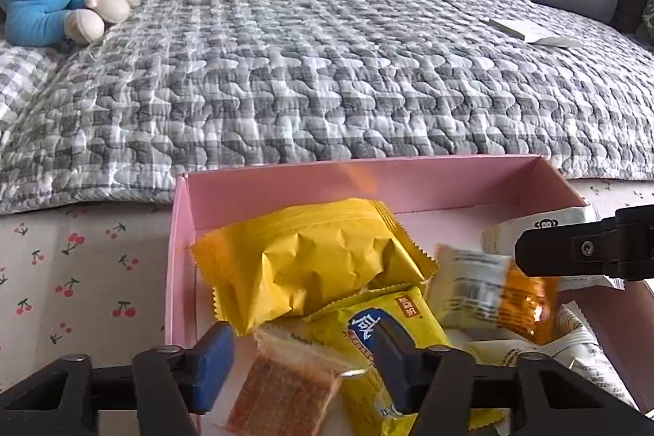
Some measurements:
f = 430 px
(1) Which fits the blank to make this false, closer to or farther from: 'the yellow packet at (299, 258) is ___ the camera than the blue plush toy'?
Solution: farther from
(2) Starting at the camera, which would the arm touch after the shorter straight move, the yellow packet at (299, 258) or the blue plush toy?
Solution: the yellow packet
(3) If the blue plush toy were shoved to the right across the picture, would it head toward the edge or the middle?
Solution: the middle
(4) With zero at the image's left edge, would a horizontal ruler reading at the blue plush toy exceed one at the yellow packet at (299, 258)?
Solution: no
